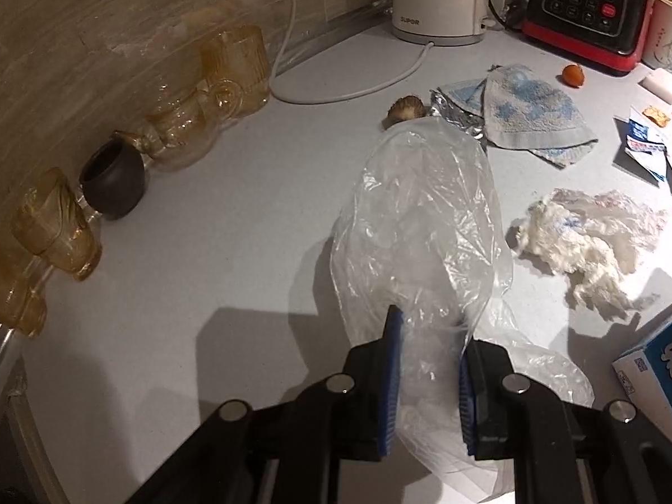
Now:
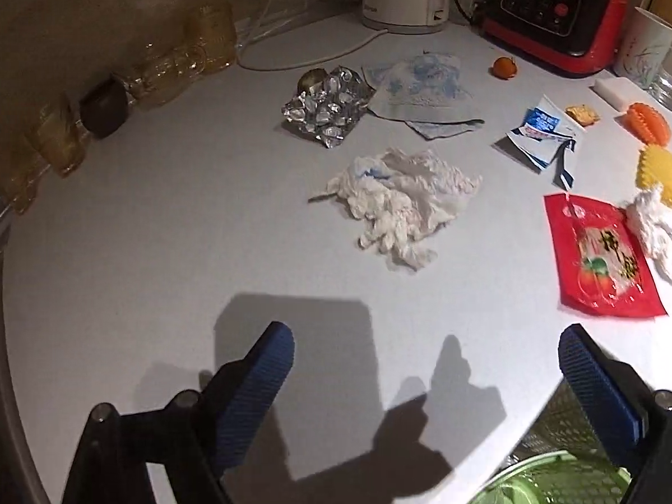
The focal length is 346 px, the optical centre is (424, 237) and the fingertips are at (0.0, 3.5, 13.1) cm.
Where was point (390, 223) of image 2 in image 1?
[608, 274]
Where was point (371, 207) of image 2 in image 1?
[574, 259]
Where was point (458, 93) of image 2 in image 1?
[574, 114]
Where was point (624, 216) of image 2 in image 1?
out of view
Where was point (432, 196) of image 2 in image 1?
[635, 238]
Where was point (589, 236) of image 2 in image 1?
out of view
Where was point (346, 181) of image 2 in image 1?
[540, 234]
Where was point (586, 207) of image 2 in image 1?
out of view
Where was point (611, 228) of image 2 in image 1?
out of view
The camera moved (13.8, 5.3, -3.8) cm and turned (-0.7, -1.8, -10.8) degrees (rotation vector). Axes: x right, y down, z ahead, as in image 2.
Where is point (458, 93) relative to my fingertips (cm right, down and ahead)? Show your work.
In image 1: (574, 114)
Lens distortion: too large to triangulate
Estimated depth ~ 32.5 cm
Right of the camera ~ 3.4 cm
Down from the camera ~ -14.4 cm
From the fingertips = (right, down, depth) - fingertips = (3.4, -14.4, 32.5) - (0.0, 3.5, 13.1) = (3.4, -17.9, 19.4) cm
Is that point where the fingertips would close? no
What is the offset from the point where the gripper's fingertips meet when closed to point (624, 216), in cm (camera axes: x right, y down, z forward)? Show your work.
In image 1: out of view, so can't triangulate
Estimated depth ~ 28.6 cm
Right of the camera ~ 18.8 cm
Down from the camera ~ -2.0 cm
From the fingertips = (right, down, depth) - fingertips = (18.8, -2.0, 28.6) - (0.0, 3.5, 13.1) = (18.8, -5.5, 15.5) cm
Is that point where the fingertips would close? no
